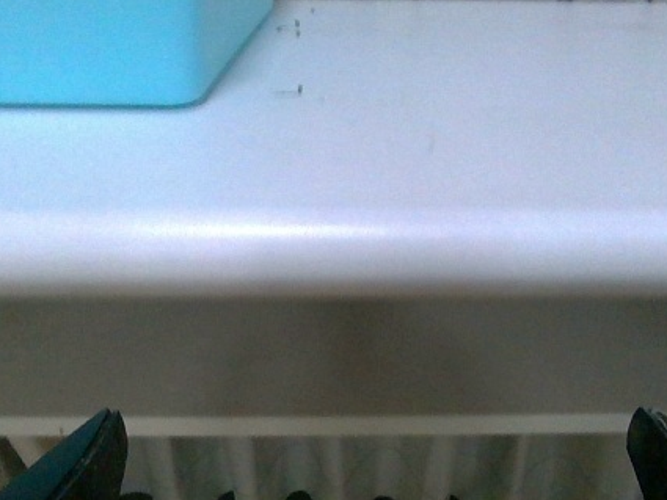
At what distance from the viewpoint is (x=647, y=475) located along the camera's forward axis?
0.095 metres

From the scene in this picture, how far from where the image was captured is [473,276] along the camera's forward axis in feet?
0.669

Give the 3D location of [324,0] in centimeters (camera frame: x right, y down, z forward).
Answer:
(-0.9, -21.8, 55.8)

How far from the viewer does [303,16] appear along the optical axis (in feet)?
1.679

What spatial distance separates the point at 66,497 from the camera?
7.6cm

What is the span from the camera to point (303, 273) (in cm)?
20.1

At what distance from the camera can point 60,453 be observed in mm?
82

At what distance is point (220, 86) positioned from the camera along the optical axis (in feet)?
1.070

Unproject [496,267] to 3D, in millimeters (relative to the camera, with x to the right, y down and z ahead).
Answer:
(52, 6, 202)

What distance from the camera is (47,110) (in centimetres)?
28.5

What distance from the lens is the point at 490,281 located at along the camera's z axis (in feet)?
0.672
